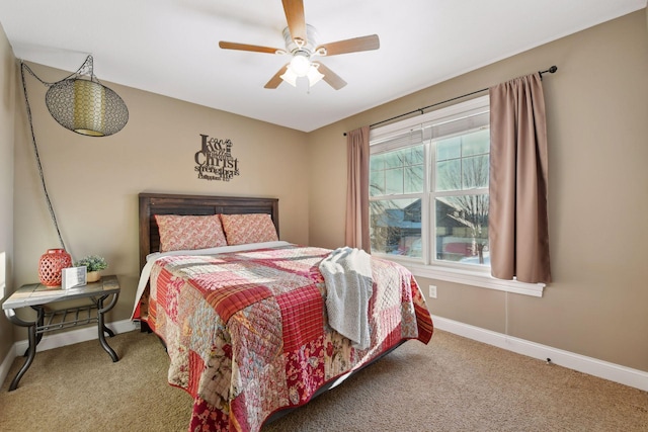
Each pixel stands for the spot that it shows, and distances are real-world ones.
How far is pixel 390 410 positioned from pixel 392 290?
0.70 m

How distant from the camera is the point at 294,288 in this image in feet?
4.90

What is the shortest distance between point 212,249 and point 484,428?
97.4 inches

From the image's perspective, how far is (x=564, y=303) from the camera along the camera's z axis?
206 centimetres

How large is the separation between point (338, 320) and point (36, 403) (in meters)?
1.91

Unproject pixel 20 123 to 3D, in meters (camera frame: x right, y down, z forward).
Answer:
(-2.56, -0.78, 2.31)

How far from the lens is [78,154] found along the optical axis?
253cm

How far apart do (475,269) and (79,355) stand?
138 inches

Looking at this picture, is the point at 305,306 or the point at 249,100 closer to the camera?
the point at 305,306

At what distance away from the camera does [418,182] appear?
9.85 ft

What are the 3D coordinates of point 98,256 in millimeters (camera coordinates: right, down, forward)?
(-2090, 376, 2543)

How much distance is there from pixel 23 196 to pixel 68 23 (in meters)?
1.45

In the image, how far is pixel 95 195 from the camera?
8.55ft

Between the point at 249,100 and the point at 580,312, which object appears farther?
the point at 249,100

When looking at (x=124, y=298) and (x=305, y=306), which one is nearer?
(x=305, y=306)

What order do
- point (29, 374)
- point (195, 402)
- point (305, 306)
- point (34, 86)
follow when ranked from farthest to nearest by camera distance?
point (34, 86), point (29, 374), point (305, 306), point (195, 402)

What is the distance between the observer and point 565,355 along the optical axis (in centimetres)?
204

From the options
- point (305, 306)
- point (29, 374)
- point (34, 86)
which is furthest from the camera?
point (34, 86)

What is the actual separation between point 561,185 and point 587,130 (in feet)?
1.35

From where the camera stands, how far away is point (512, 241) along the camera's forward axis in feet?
7.23

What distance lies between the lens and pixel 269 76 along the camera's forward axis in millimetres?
2633

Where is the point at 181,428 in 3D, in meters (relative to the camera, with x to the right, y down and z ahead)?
(-0.75, 1.12, 1.45)

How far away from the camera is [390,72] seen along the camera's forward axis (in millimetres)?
2576
